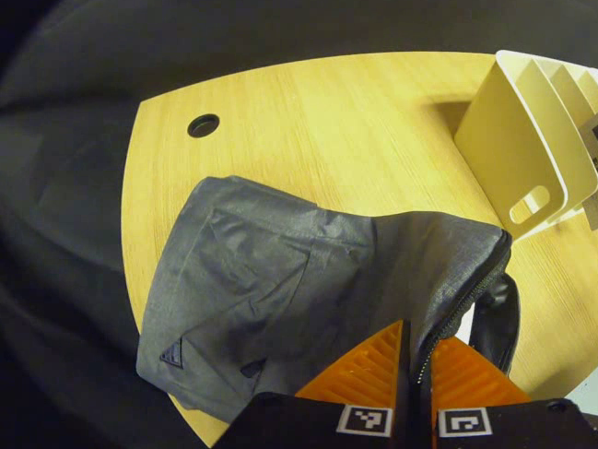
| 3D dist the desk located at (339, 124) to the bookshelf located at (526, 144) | 279 mm |
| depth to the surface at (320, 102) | 462 mm |
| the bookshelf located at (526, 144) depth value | 253 mm |
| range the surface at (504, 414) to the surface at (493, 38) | 793 mm |
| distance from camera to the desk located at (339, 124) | 436 mm |
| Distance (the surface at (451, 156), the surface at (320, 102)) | 243 mm |
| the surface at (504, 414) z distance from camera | 50 mm |
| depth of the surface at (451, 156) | 397 mm |
